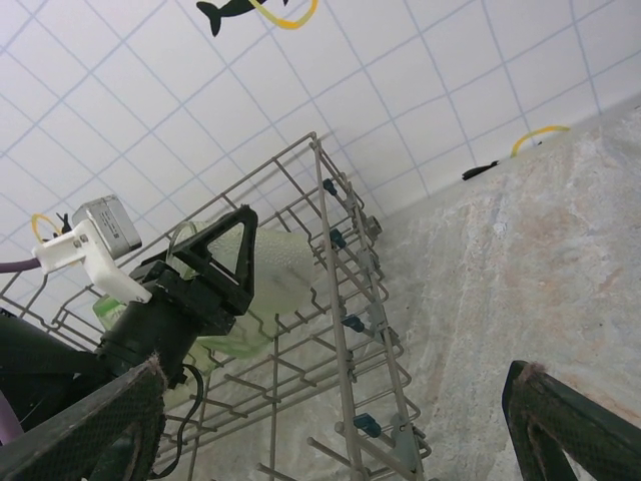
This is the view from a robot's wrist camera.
Does the light-green tumbler at (280, 271) sit beyond the 70 cm mark from the camera? Format: JSON
Answer: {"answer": false}
Does pixel (564, 181) sit beyond the 20 cm mark from the camera? Format: JSON
Answer: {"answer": true}
Does pixel (223, 91) sit beyond the 20 cm mark from the camera? Format: JSON
Answer: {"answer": true}
Does pixel (207, 133) sit beyond the 73 cm mark from the camera? Format: JSON
Answer: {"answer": false}
Does pixel (250, 343) sit beyond the 30 cm mark from the camera? Format: JSON
Answer: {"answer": true}
Does pixel (468, 295) sit beyond the 30 cm mark from the camera? Format: JSON
Answer: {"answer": true}
Tell me the distance from the viewpoint to pixel (405, 310). Use cm. Format: JSON
Answer: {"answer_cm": 42.7}
